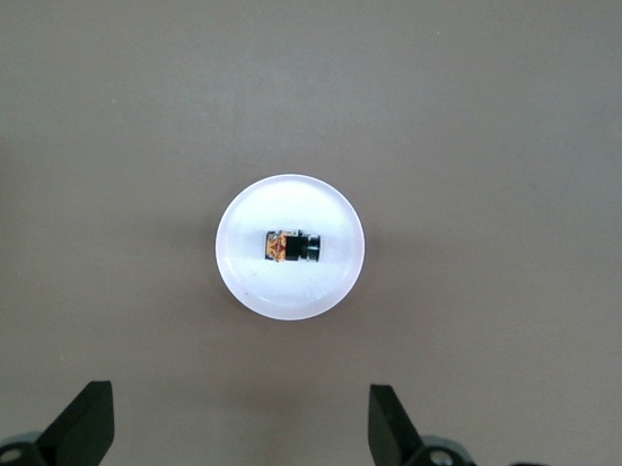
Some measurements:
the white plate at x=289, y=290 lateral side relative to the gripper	Right.
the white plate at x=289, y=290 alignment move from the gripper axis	Right: 3.5 cm / down: 5.7 cm.
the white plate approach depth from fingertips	40.1 cm.
